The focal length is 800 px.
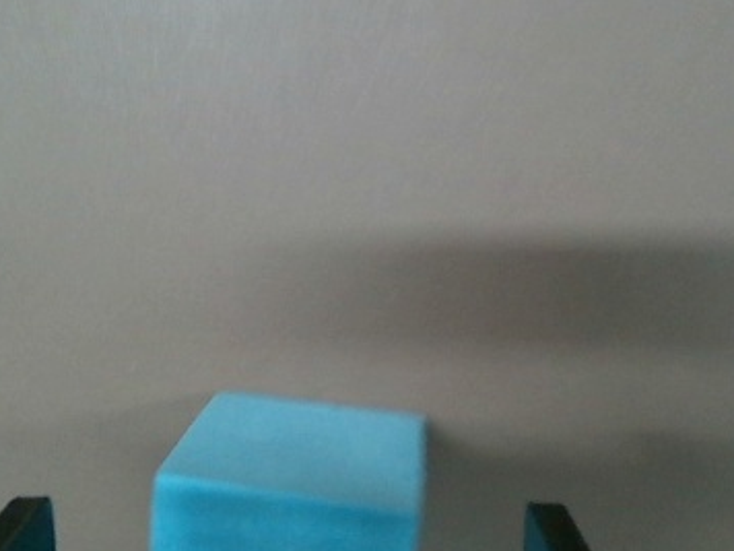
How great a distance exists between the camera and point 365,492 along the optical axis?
0.640 ft

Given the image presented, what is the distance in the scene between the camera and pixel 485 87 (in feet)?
0.723

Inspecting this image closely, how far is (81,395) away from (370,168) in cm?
11.5

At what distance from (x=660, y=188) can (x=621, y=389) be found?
2.28 inches

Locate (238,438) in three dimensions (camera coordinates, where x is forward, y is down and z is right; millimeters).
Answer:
(217, 44, -35)

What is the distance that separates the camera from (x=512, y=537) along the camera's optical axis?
0.244 metres

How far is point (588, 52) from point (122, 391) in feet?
0.558

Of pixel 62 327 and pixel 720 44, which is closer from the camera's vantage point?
pixel 720 44

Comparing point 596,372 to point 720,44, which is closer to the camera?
point 720,44

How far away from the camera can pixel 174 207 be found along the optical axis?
9.27 inches

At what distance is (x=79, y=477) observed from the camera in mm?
255

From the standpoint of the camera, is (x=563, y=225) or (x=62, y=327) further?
(x=62, y=327)

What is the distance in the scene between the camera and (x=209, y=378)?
0.244 meters

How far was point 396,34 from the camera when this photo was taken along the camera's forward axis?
0.722 feet

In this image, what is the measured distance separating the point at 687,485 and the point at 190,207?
0.166 m

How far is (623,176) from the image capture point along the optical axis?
22.1 cm

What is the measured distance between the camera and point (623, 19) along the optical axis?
0.699 ft

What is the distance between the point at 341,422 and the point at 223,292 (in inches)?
2.04

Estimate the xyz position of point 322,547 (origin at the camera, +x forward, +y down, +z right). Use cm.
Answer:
(18.6, 6.2, -1.0)

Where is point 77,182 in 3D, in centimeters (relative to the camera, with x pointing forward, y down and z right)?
(23.7, -2.8, -8.7)

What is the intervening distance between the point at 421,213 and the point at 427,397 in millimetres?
55
